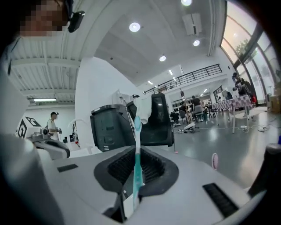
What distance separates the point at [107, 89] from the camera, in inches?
Roughly 87.4 in.

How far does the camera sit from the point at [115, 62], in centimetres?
Roughly 450.6 cm.

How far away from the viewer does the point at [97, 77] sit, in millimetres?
Roughly 1927 mm.

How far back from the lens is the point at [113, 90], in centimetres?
Roughly 242.5 cm.

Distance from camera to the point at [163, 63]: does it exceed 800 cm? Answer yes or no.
No.

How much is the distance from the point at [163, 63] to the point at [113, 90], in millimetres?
Roughly 5064 mm.

